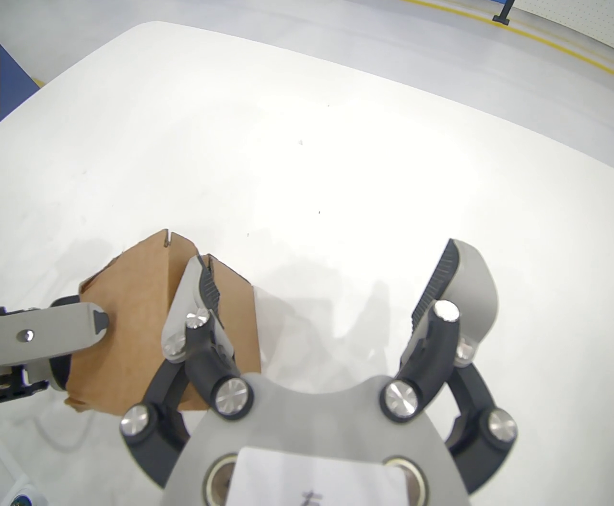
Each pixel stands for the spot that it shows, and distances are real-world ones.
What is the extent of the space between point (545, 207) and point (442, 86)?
1.645 m

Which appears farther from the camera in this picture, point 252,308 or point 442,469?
point 252,308

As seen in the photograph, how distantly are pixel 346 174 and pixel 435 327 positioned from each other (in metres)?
0.229

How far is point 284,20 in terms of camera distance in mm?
1877

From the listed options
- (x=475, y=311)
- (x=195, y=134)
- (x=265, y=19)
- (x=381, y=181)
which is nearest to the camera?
(x=475, y=311)

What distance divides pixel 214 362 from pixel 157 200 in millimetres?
258

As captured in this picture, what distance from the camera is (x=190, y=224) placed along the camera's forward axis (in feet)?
0.803

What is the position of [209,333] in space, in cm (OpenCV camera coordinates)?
(-3.7, 3.1, 7.8)

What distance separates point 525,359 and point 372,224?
0.177m

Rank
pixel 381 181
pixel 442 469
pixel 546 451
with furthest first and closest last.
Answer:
pixel 381 181 → pixel 546 451 → pixel 442 469

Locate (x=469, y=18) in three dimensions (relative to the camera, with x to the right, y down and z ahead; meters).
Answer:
(1.332, -1.989, 1.876)

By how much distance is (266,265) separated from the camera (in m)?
0.226

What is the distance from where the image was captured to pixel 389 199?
261mm

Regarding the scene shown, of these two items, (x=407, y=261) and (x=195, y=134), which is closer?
(x=407, y=261)

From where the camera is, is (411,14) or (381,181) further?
(411,14)

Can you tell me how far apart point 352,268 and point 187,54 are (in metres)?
0.490

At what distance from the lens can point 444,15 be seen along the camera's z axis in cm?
190.3

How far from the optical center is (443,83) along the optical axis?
1.467 m

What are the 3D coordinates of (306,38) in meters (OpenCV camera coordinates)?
(-0.081, -1.618, 1.732)

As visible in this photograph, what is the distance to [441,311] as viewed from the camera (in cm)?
7.7

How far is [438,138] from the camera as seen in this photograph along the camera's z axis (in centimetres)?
30.1

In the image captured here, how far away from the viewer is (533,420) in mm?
172

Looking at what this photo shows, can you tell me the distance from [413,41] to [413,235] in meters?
2.215
